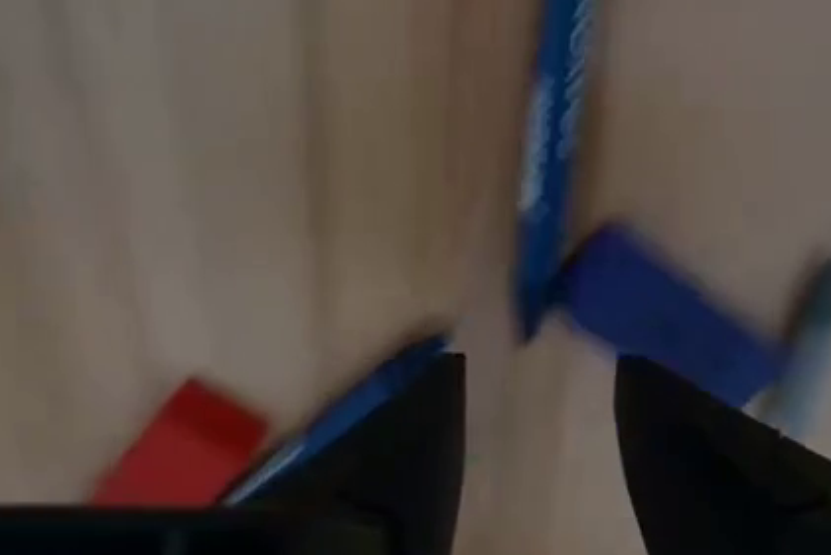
In normalised coordinates running from -1 at the right edge to +1 at the left edge, is the thin grey pen near (808, 344)'s horizontal coordinate positive or negative?
Negative
From the camera's view, is it false that the thin grey pen near (808, 344) is to the left of the gripper?
Yes
